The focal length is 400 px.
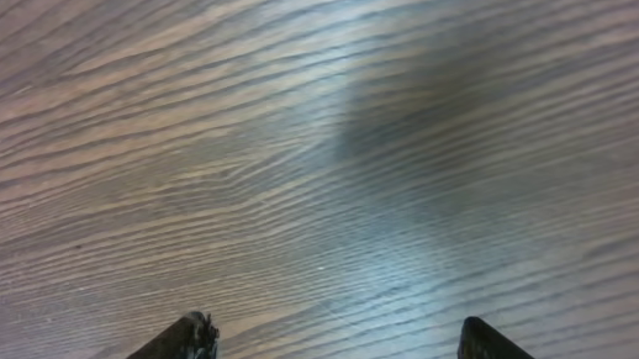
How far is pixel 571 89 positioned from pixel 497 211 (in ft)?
0.21

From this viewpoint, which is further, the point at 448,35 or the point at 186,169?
the point at 186,169

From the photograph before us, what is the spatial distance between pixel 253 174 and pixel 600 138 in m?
0.17

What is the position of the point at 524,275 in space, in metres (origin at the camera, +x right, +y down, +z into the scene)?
(0.108, 0.051, 0.203)

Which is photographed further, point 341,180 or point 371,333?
point 371,333

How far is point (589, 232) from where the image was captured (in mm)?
189

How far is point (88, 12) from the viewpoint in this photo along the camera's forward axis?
0.20 metres

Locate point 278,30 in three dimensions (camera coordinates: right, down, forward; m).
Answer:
(-0.018, -0.067, 0.183)

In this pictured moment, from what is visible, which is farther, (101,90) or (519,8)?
(101,90)

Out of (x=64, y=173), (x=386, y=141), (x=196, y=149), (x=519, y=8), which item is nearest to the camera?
(x=519, y=8)

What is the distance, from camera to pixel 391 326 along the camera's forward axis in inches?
9.03

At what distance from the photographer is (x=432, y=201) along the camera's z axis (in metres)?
0.20

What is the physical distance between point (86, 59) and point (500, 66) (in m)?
0.20

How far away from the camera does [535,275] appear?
0.662 feet

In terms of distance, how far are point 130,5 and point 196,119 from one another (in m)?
0.06

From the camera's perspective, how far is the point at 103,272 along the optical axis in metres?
0.25

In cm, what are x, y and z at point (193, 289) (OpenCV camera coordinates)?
(-7.6, 6.7, 24.5)

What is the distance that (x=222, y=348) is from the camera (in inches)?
10.19

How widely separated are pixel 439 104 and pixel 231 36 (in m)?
0.10

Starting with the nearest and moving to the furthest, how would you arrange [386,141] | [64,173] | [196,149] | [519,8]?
[519,8], [386,141], [196,149], [64,173]

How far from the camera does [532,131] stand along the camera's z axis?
0.18 metres

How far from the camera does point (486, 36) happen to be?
0.551 feet

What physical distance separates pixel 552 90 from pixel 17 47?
258 mm
